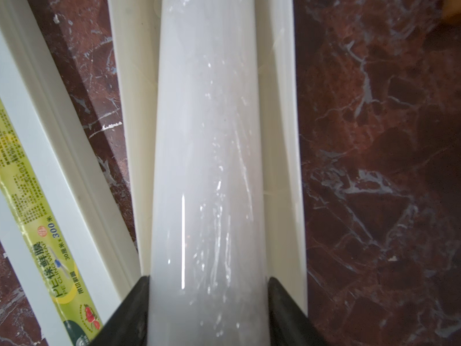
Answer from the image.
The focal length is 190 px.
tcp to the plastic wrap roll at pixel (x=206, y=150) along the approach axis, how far 1.6 cm
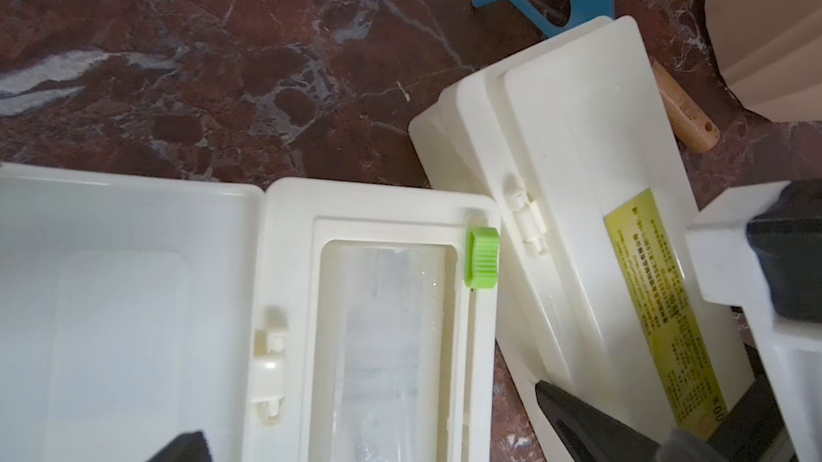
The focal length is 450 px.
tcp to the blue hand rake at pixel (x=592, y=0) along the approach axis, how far 24.2 cm
